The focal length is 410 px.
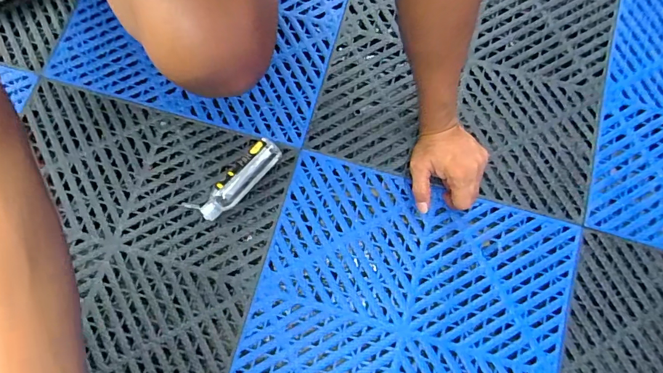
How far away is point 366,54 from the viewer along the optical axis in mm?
606

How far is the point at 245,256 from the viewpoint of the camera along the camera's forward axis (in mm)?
542

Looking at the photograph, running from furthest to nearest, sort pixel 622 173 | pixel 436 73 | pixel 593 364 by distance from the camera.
pixel 622 173, pixel 593 364, pixel 436 73

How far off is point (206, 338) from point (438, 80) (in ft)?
1.380

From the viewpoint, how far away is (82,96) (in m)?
0.593

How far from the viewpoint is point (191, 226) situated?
55.1 centimetres

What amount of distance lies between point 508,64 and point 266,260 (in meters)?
0.451

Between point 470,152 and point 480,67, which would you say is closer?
point 470,152

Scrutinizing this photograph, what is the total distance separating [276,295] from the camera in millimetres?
530

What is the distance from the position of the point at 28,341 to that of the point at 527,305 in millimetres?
526

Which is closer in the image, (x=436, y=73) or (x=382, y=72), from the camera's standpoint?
(x=436, y=73)

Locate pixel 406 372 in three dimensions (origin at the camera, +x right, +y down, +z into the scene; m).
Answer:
(0.094, 0.234, 0.512)

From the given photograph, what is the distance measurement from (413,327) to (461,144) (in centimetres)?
24.3

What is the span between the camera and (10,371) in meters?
0.195

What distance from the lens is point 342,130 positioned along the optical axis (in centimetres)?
58.8

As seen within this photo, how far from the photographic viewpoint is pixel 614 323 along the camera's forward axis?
1.710 ft

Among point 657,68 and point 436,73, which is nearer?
point 436,73

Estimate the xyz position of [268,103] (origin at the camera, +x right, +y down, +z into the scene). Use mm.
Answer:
(-93, -122, 599)

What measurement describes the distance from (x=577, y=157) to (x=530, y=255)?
0.155 metres

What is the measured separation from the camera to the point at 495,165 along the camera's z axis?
57.0 centimetres

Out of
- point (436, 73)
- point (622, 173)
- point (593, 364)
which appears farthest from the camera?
point (622, 173)

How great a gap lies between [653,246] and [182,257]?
627mm

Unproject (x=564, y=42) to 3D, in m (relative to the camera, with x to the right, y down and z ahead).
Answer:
(0.349, -0.216, 0.612)
